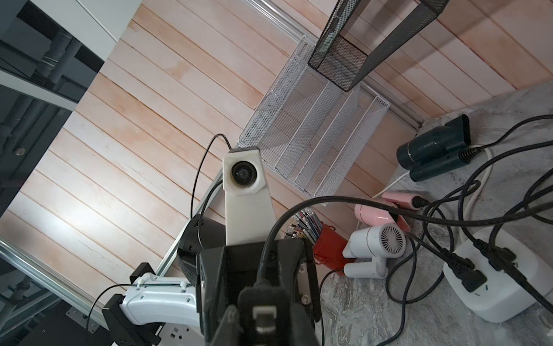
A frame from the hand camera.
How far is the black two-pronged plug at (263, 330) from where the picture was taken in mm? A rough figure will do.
79

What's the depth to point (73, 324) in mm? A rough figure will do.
772

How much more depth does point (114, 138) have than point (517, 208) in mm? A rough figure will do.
393

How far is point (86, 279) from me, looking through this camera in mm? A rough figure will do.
736

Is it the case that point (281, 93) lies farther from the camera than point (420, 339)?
Yep.

